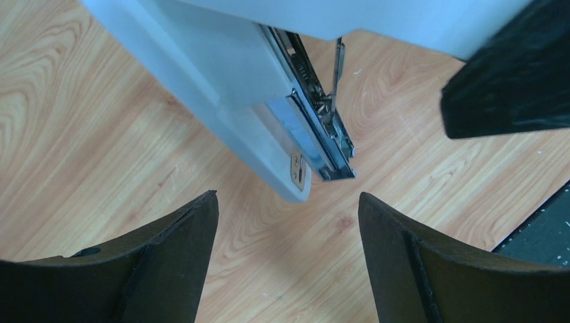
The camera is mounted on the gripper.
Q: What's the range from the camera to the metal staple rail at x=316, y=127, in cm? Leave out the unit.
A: 9.0
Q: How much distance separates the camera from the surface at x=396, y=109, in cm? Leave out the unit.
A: 23.9
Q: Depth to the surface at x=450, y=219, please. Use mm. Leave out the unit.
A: 253
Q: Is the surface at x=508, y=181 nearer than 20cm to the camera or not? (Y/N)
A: N
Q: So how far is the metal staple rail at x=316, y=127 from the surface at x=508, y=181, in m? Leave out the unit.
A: 0.244
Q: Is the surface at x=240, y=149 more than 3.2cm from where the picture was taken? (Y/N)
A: Y
